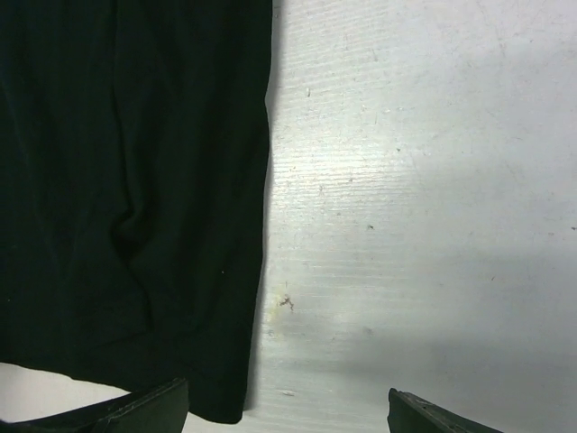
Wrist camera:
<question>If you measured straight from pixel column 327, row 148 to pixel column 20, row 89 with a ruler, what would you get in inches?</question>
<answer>8.6 in</answer>
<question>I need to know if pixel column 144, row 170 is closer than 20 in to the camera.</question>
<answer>yes</answer>
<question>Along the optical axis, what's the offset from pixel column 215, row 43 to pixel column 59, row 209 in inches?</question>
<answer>1.9 in</answer>
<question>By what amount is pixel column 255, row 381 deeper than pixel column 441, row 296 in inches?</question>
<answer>1.3 in</answer>
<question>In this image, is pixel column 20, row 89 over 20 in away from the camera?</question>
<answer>no</answer>
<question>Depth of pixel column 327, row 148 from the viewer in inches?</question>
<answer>6.9 in</answer>
